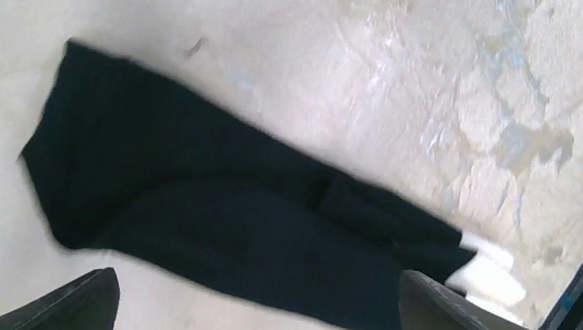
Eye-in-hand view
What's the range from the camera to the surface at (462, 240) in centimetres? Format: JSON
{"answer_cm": 26.5}
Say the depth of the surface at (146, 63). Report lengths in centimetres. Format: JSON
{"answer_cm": 20.7}
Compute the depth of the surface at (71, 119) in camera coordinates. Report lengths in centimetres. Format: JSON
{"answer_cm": 19.2}
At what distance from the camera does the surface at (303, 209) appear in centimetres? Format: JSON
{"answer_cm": 22.4}
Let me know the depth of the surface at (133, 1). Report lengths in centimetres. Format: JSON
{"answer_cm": 20.0}
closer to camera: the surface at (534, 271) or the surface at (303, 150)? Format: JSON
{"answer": "surface at (303, 150)"}
